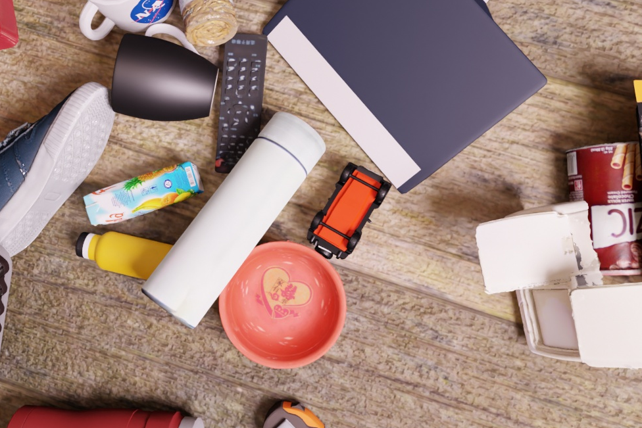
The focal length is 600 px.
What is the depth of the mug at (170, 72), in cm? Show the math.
Edge pixels: (113, 72), (215, 90)
Physical size parallel to the image plane ≈ 11.0 cm
Size in pixels = sqrt((215 - 113)^2 + (90 - 72)^2) = 104 px
Distance = focal length * physical size / size in pixels = 600 * 11.0 / 104 = 63.5 cm
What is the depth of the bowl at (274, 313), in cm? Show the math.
Edge pixels: (218, 305), (346, 305)
Physical size parallel to the image plane ≈ 13.5 cm
Size in pixels = 346 - 218 = 128 px
Distance = focal length * physical size / size in pixels = 600 * 13.5 / 128 = 63.3 cm
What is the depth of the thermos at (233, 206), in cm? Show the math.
Edge pixels: (306, 123), (166, 310)
Physical size parallel to the image plane ≈ 23.4 cm
Size in pixels = sqrt((306 - 166)^2 + (310 - 123)^2) = 234 px
Distance = focal length * physical size / size in pixels = 600 * 23.4 / 234 = 60.0 cm
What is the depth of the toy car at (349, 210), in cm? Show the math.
Edge pixels: (371, 171), (321, 254)
Physical size parallel to the image plane ≈ 10.0 cm
Size in pixels = sqrt((371 - 321)^2 + (254 - 171)^2) = 97 px
Distance = focal length * physical size / size in pixels = 600 * 10.0 / 97 = 61.9 cm
